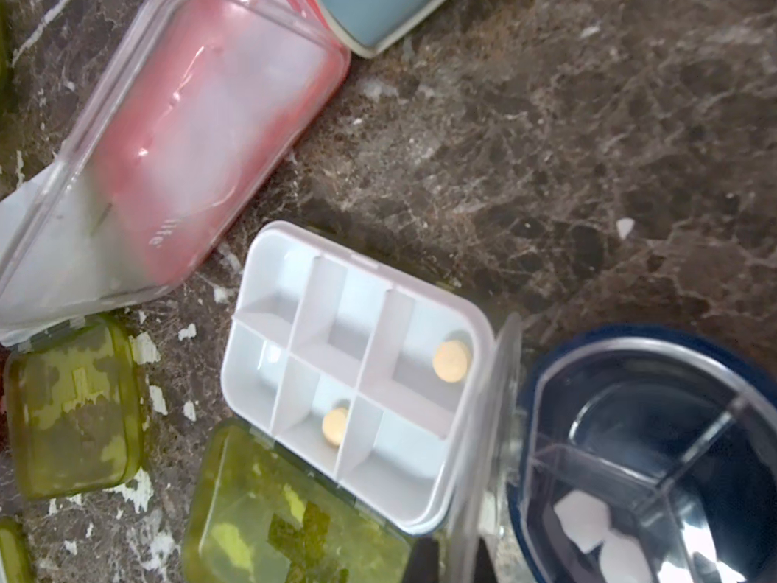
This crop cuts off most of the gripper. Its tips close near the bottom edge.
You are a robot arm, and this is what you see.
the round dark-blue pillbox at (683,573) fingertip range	5.8 centimetres.
